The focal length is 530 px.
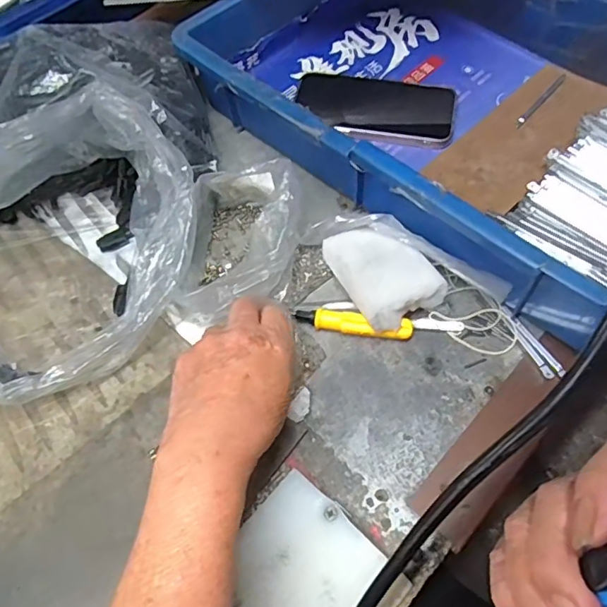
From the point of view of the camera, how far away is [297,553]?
0.998ft

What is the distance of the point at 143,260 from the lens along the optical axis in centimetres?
37.4

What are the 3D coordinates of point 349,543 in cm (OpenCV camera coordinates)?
(2.6, 13.9, 30.7)

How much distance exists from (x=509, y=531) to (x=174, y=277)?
0.835ft

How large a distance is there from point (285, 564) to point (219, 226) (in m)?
0.26

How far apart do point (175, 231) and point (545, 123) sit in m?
0.34

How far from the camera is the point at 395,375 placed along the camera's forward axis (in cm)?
36.9

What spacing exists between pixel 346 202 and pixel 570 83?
0.25m

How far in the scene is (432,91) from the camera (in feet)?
1.67

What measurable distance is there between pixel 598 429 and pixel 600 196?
0.72 m

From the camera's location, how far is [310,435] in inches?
13.71

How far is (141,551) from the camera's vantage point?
0.763 ft

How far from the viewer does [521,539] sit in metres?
0.19

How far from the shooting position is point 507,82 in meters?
0.50

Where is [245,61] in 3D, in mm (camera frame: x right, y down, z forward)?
(-56, -232, 507)

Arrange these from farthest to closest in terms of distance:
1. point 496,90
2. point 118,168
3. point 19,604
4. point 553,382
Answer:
1. point 496,90
2. point 118,168
3. point 553,382
4. point 19,604

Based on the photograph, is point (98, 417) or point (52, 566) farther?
point (98, 417)

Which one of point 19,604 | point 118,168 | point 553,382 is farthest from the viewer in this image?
point 118,168

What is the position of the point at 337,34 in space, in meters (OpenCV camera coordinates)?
(0.035, -0.277, 0.545)

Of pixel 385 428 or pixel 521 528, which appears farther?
pixel 385 428

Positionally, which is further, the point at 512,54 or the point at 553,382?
the point at 512,54

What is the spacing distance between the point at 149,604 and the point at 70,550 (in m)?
0.13

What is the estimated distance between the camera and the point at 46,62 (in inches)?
15.12
